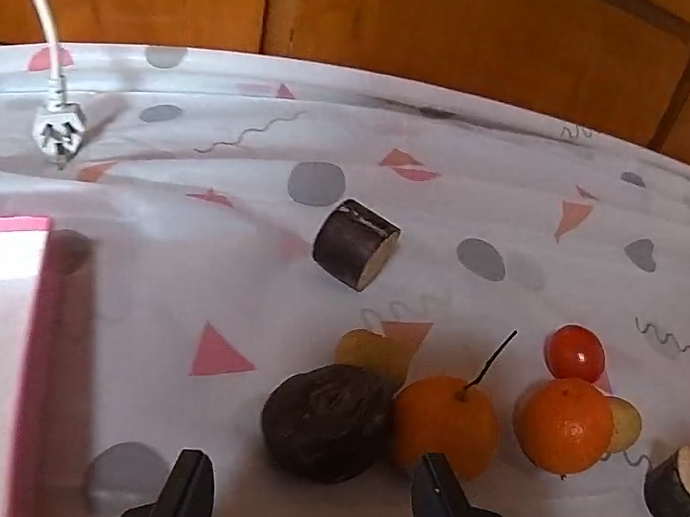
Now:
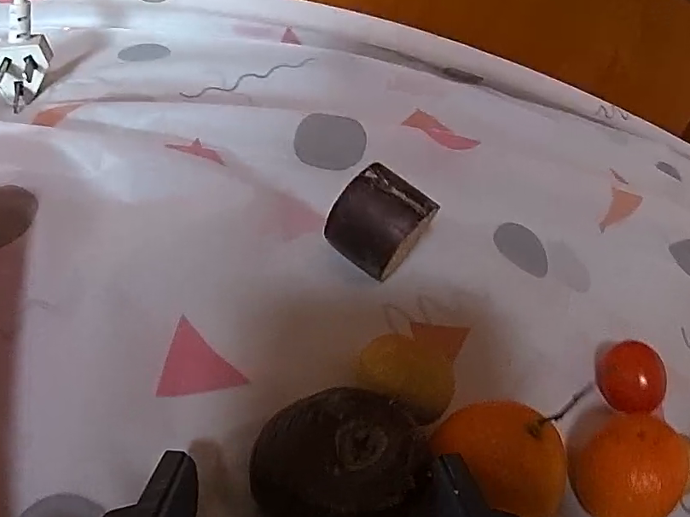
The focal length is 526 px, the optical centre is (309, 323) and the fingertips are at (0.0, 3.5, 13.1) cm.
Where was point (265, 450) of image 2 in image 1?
[268, 407]
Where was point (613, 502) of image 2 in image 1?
[545, 449]
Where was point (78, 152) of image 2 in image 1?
[117, 202]
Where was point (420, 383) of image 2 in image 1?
[382, 360]
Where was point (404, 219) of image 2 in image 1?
[371, 241]
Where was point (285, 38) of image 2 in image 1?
[279, 94]
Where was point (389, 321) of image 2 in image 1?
[365, 320]
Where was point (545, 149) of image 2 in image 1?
[510, 173]
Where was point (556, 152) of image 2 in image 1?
[520, 174]
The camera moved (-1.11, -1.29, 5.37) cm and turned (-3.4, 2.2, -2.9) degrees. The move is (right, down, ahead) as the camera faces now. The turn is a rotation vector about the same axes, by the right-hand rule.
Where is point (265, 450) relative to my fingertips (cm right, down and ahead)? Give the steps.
Same point in image 1: (268, 407)
Lens distortion: small
Without the rotation = (268, 407) rotated by (3.4, -2.2, 2.9) degrees = (245, 373)
Parallax in y = 373 - 450 = -77 px
Pixels from centre = 373 - 323 = 50 px
Depth = (focal length * move down - pixels from centre * move ahead) / parallax = (526 * (-1.29) - 50 * 5.37) / (-77) = (-678.54 - 268.5) / (-77) = -947.04 / (-77) = 12.3 cm
Right of the camera = (x - centre x) * depth / focal length = (265 - 309) * 12.3 / 526 = -1.0 cm
Down from the camera = (y - centre y) * depth / focal length = (450 - 323) * 12.3 / 526 = 3.0 cm
From the fingertips = (right, down, depth) - fingertips = (-1.0, 3.0, 12.3) - (0.0, 3.5, 13.1) = (-1.0, -0.5, -0.8) cm
Between the fingers? yes
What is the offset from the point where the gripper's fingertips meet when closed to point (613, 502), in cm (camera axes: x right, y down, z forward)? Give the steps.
Same point in image 1: (545, 449)
Lens distortion: too large to triangulate
Depth: about 13.0 cm
Right of the camera: about 9.0 cm
Down from the camera: about 5.3 cm
From the fingertips = (right, down, depth) - fingertips = (9.0, 5.3, 13.0) - (0.0, 3.5, 13.1) = (9.0, 1.8, -0.1) cm
Between the fingers? no
